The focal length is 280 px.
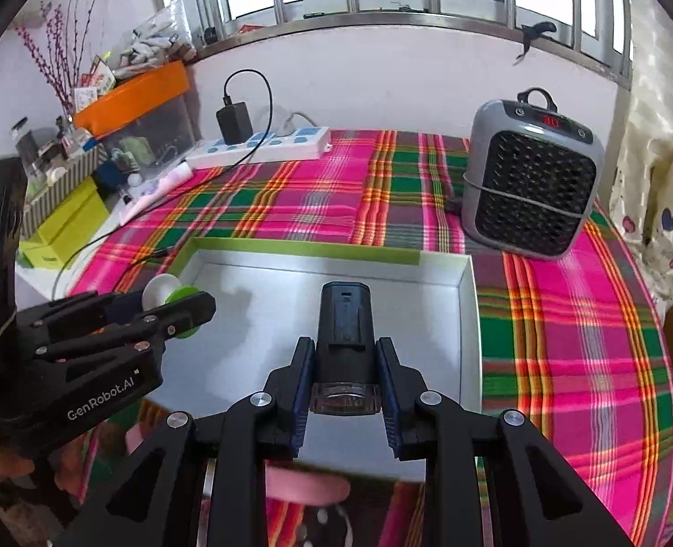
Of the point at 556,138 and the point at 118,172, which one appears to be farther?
the point at 118,172

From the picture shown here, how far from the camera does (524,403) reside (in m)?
0.14

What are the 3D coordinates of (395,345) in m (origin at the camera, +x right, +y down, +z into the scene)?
(0.040, 0.048, 0.181)

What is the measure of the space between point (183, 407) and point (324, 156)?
13.88 inches

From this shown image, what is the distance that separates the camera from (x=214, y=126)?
0.54 metres

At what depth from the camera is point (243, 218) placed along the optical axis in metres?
0.30

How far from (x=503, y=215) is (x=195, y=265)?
27.4 cm

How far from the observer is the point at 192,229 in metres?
0.30

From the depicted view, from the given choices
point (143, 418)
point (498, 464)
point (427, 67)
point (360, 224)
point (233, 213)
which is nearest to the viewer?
point (498, 464)

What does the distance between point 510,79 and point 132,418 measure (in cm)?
67.3

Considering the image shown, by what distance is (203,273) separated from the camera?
24.6cm

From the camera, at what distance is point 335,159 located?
36.7cm

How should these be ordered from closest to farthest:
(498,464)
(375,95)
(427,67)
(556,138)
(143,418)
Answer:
(498,464) → (556,138) → (143,418) → (427,67) → (375,95)

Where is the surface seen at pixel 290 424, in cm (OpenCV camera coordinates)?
(-1.3, 4.2, 6.9)

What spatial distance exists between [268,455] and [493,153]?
8.54 inches

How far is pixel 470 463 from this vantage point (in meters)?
0.05

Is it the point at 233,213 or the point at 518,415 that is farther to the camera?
the point at 233,213

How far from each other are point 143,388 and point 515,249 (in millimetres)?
272

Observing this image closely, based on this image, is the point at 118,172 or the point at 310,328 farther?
the point at 118,172

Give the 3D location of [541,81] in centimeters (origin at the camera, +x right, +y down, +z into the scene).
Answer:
(36.0, -34.2, 30.0)

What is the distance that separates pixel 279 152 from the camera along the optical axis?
374 millimetres

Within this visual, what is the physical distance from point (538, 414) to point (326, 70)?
0.56 metres

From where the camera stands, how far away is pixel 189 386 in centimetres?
17.3
